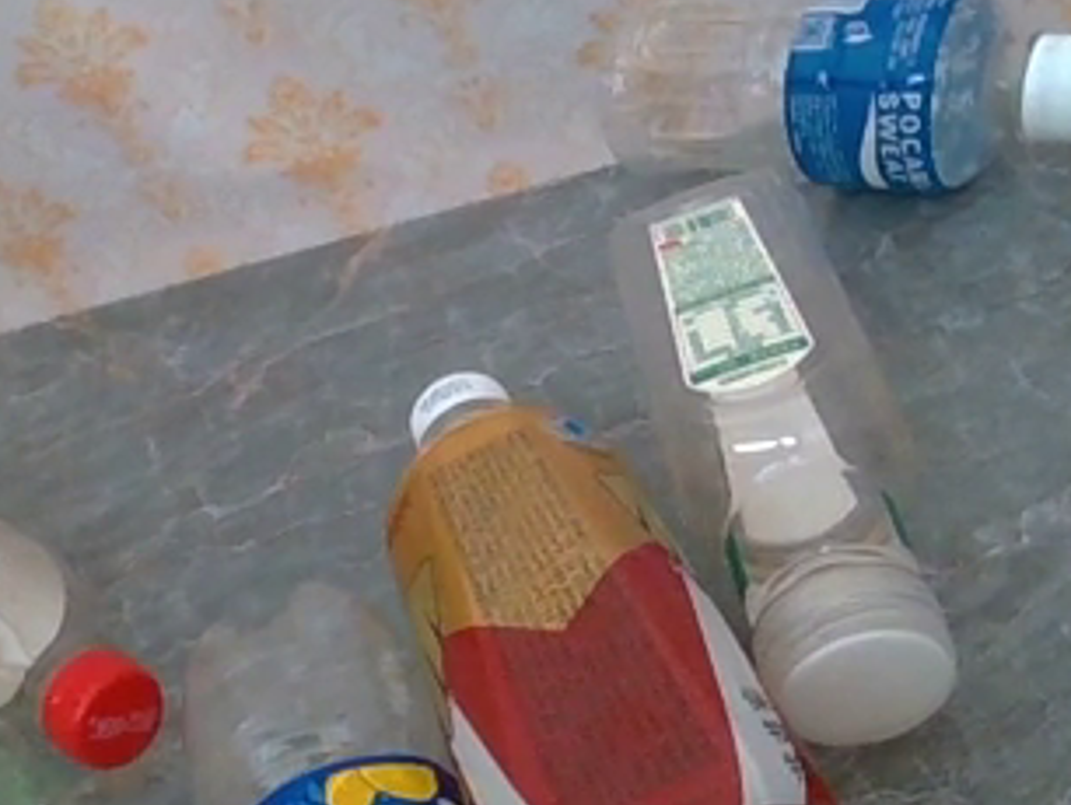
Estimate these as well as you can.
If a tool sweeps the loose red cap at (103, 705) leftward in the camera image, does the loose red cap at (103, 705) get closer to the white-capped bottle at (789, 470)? No.
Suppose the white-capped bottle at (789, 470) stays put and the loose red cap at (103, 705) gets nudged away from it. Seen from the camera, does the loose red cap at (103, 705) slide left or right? Left.
